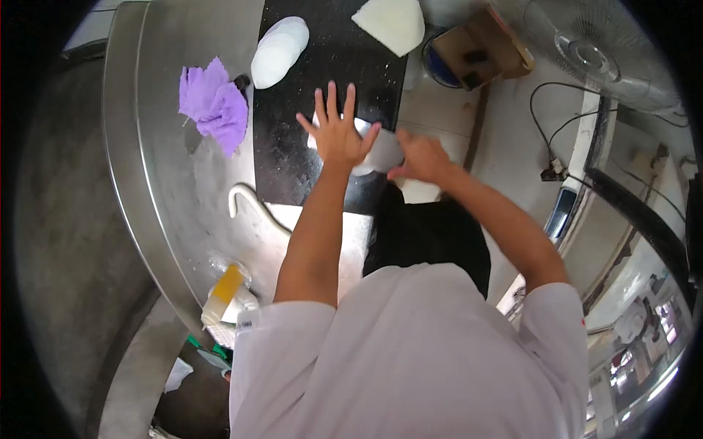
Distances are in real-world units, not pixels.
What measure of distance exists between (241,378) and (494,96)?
124.6 centimetres

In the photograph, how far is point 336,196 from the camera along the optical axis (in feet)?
1.181

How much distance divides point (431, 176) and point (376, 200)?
18.3cm

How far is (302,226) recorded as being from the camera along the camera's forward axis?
29.3 cm

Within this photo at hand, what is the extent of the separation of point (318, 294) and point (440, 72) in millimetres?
1060

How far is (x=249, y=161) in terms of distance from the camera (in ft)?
1.565

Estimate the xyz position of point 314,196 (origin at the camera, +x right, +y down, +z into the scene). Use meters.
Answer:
(-0.068, -0.049, 0.330)

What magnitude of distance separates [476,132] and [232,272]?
1332mm

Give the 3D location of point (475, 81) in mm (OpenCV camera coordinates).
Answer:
(511, -654, 740)

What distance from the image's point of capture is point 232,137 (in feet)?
1.494

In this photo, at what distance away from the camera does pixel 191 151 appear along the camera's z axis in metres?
0.482

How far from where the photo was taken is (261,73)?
35.1 centimetres

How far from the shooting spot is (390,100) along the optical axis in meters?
0.384

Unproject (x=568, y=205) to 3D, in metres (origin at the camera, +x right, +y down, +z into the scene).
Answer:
(0.637, -0.075, 0.462)

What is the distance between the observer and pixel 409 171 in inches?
16.37

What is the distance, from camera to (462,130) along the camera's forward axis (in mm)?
1061

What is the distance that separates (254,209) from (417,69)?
106.2 cm
